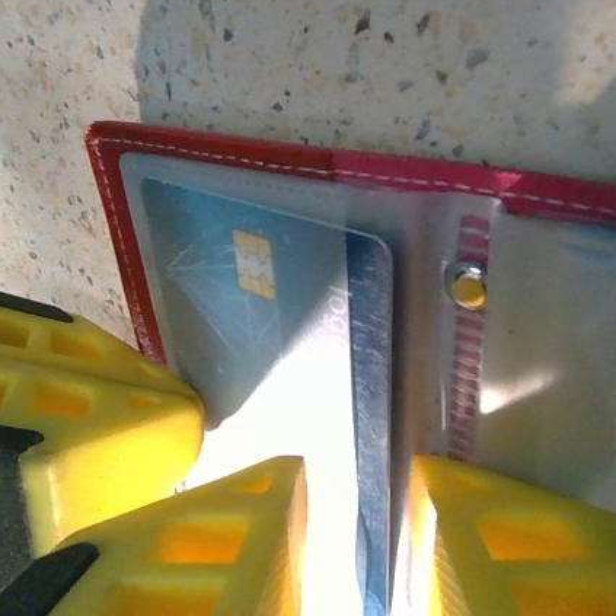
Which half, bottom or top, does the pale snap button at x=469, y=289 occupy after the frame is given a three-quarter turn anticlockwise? bottom
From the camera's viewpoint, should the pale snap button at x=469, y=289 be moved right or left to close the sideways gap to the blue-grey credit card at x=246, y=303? left
